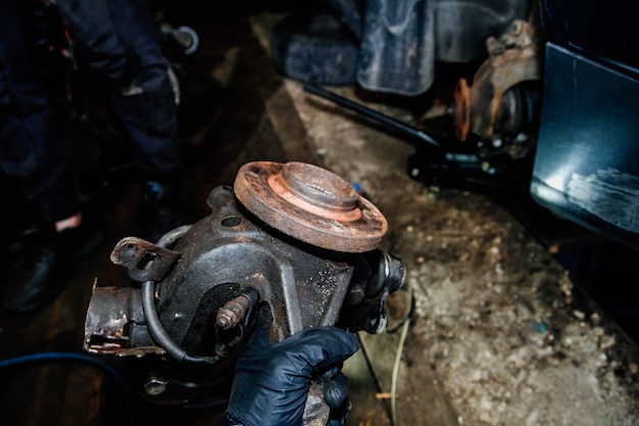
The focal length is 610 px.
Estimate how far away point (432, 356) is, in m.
0.92
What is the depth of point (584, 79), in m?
0.88
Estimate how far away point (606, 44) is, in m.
0.83
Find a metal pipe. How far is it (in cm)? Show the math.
Position in the image: (374, 114)
Endpoints: (304, 85), (441, 145)
Size in the image = √((441 - 304)² + (145 - 85)²) = 150 px
Physical size ≈ 31.7 cm
Depth = focal length · physical size / size in the image = 610 · 31.7 / 150 = 128.9 cm
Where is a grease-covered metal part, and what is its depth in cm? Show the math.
Position in the image: (246, 279)
Endpoints: (87, 349), (381, 218)
Size in the image = √((381 - 87)² + (349 - 218)²) = 322 px
Physical size ≈ 34.7 cm
Depth = focal length · physical size / size in the image = 610 · 34.7 / 322 = 65.7 cm
